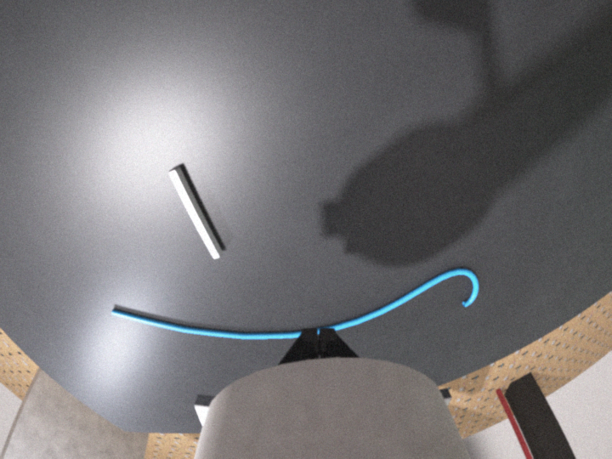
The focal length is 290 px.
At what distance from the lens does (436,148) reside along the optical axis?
0.520 ft

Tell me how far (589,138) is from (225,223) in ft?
0.969

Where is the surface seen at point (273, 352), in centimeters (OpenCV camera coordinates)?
(-2.9, 10.8, 24.2)

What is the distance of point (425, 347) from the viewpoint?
260 mm

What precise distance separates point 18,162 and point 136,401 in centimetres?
31.9

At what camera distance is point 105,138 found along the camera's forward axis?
0.139m

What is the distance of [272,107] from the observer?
5.59 inches

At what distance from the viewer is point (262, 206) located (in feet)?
0.560

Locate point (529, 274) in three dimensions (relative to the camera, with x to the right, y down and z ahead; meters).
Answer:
(0.215, 0.044, 0.225)

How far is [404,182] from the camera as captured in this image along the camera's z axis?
16.9cm

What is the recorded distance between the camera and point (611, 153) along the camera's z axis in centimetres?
16.2

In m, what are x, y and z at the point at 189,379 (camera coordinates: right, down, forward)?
(-0.122, 0.157, 0.263)

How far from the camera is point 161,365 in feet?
0.821

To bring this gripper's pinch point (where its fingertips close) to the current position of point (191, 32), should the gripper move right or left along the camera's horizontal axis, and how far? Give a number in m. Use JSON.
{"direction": "left", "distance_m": 0.064}

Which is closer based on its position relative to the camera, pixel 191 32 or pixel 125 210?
pixel 191 32

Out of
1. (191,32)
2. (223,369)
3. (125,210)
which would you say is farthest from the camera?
(223,369)

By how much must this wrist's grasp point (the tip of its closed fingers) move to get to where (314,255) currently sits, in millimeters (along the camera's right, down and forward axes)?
(0, -36, 48)

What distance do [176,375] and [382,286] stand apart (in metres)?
0.226

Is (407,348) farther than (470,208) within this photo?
Yes

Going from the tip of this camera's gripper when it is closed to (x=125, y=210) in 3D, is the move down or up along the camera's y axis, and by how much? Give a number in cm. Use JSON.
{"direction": "up", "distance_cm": 6.6}

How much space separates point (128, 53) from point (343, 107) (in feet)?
0.398

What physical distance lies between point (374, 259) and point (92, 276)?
8.55 inches

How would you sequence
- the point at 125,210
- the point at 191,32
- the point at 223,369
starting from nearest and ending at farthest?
the point at 191,32 → the point at 125,210 → the point at 223,369

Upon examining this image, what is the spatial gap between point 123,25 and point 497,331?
1.352ft

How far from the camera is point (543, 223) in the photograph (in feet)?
0.640

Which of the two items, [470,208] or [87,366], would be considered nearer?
[470,208]

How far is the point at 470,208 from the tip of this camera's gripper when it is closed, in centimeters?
13.3
